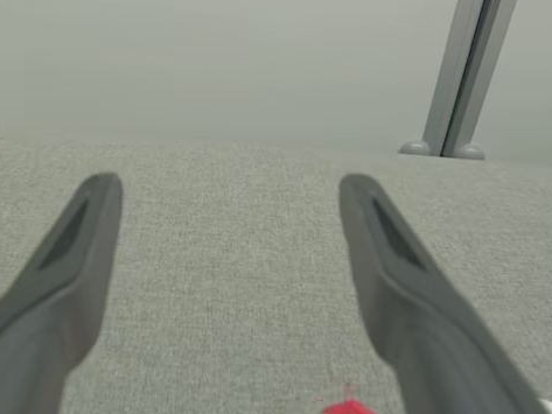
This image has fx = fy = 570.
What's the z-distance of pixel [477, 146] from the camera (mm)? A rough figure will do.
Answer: Roughly 736 mm from the viewpoint.
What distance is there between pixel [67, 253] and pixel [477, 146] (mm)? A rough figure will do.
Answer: My estimate is 717 mm.
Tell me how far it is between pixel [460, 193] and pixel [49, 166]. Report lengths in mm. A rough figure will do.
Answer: Looks like 270 mm.
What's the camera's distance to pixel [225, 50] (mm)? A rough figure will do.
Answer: Pixel [225, 50] sits about 662 mm away.
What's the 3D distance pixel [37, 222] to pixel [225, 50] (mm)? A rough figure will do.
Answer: It comes to 409 mm.
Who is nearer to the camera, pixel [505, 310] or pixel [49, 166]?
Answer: pixel [505, 310]
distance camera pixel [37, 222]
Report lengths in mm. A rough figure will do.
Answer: Roughly 308 mm.
